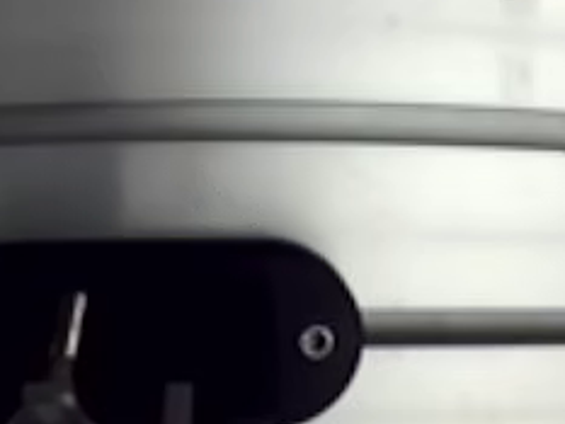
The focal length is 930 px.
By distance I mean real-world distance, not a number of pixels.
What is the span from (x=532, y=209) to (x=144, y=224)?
9.5 centimetres

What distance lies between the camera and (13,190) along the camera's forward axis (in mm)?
212

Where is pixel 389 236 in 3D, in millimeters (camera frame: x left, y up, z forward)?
(-26, -6, 223)

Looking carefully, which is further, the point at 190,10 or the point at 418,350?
the point at 418,350

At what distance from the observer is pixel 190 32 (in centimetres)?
20.9

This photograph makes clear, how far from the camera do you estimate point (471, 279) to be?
227 mm

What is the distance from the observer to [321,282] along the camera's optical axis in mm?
212

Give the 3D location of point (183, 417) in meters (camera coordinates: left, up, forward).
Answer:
(0.017, -0.035, 0.155)

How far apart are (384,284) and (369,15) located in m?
0.065

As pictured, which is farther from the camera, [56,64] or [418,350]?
[418,350]

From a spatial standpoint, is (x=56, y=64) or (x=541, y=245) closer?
(x=56, y=64)

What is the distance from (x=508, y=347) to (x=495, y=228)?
1.23 inches

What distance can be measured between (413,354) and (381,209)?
1.49 inches

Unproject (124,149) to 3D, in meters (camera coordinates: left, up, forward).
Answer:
(0.036, 0.015, 0.213)

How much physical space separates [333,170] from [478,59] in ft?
0.145

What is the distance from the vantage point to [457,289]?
0.745ft

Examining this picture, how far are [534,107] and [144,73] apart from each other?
9.3 cm

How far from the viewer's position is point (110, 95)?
0.210 meters

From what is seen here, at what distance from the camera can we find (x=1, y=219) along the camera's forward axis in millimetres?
213

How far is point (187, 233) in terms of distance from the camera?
218 millimetres

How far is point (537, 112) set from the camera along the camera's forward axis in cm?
22.1
